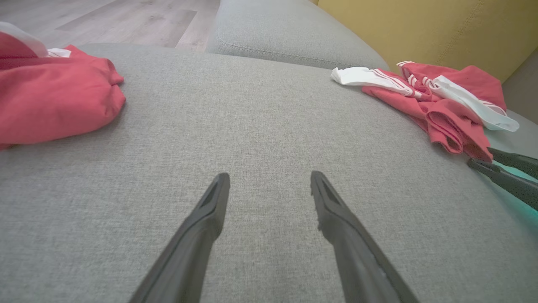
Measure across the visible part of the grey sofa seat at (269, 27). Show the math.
Actual span ≈ 49.5 cm
Opposite edges: (215, 20), (362, 40)
Span in pixels = √((362 - 215)² + (40 - 20)²) = 148 px
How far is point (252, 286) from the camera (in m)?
0.121
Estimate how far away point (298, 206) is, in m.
0.158
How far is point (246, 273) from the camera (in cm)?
12.5
